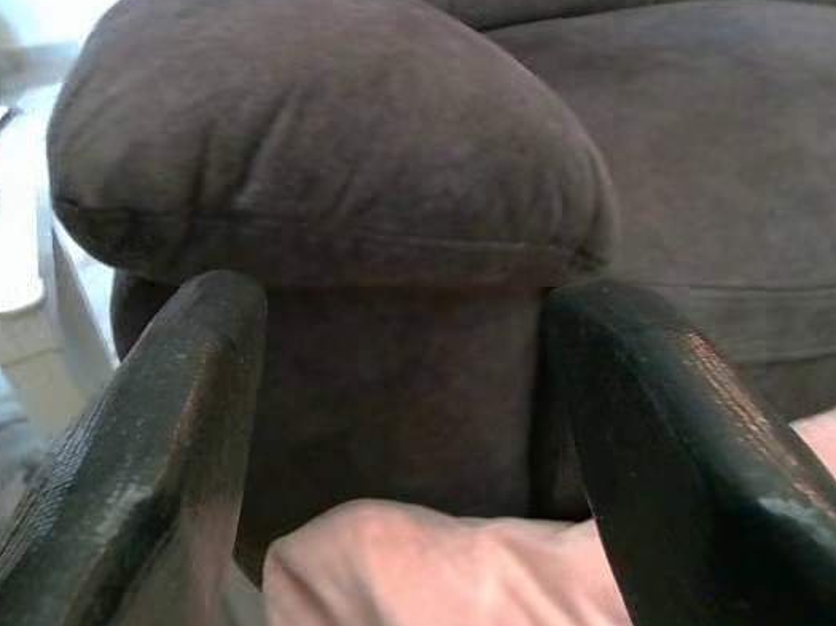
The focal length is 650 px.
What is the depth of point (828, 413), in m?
0.39
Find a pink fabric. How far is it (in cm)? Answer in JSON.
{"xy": [375, 572], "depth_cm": 32.8}
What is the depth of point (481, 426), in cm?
36.5
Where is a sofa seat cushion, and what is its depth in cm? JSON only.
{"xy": [720, 105], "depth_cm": 45.5}
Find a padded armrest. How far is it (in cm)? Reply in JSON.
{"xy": [271, 117], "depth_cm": 23.5}
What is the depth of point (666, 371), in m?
0.07
